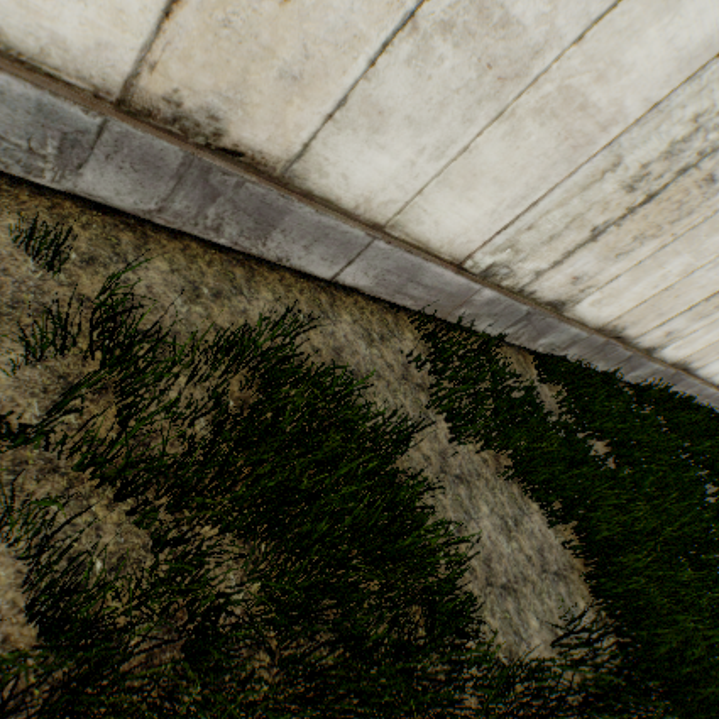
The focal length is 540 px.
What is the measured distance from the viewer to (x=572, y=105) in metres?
4.38

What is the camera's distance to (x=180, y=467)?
3006 millimetres

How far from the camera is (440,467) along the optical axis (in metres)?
5.06

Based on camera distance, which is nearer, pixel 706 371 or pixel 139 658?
pixel 139 658

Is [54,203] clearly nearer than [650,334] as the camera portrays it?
Yes

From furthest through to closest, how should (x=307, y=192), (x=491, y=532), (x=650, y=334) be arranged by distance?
(x=650, y=334) > (x=491, y=532) > (x=307, y=192)

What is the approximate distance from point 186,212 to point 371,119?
1477mm

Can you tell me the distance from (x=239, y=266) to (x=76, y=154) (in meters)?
1.61

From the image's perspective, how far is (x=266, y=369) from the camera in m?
3.82

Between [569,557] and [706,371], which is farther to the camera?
[706,371]

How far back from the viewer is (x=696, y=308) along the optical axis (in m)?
8.95

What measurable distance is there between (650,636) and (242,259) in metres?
5.17

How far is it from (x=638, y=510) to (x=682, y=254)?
322 centimetres

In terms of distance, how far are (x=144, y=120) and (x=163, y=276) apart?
1.07 m

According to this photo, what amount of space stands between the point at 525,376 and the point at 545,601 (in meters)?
3.50

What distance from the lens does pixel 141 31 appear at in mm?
2825

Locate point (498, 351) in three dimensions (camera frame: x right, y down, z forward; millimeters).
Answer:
(1874, -112, 7719)

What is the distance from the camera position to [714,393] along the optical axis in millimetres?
14184

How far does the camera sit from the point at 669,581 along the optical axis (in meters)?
6.44

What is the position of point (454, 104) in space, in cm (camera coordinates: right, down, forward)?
(65, -182, 397)

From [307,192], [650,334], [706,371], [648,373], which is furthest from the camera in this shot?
[706,371]

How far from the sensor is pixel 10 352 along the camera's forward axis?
8.35 ft

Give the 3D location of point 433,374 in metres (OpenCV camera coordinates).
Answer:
(0.76, 0.17, 5.86)
